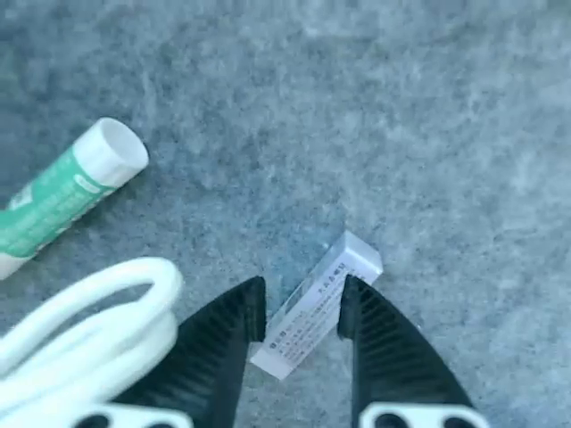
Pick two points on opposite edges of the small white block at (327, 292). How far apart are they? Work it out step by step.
True span: about 6.1 cm
Opposite edges: (261, 368), (369, 245)
Apparent span = sqrt((369 - 261)^2 + (368 - 245)^2) = 164 px
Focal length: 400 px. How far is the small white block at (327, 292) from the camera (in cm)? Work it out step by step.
Distance = focal length * true span / apparent span = 400 * 6.1 / 164 = 14.9 cm
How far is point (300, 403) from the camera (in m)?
0.17
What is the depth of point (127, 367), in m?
0.08
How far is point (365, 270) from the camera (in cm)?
13.3
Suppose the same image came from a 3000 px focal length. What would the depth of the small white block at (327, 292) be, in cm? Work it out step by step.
Distance = focal length * true span / apparent span = 3000 * 6.1 / 164 = 111.6 cm
